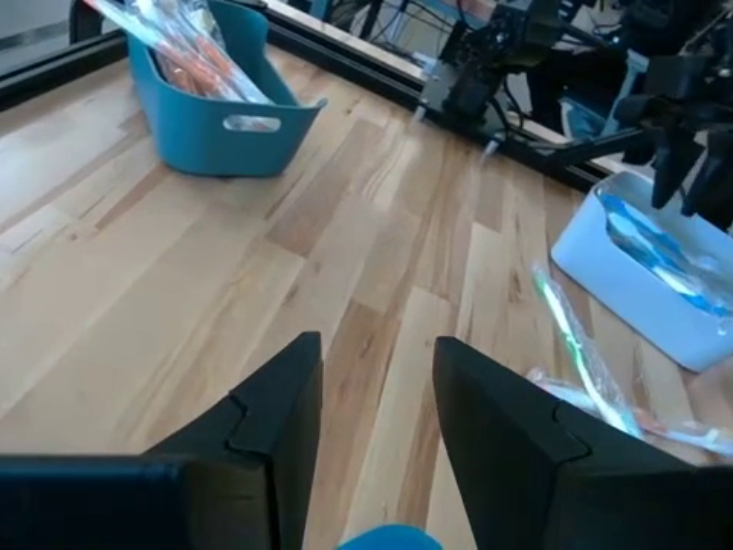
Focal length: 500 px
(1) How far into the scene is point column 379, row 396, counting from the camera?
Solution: 0.330 m
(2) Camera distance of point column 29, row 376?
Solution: 0.251 m
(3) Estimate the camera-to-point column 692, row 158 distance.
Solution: 0.493 m
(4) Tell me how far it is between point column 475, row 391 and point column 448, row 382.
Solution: 0.013 m
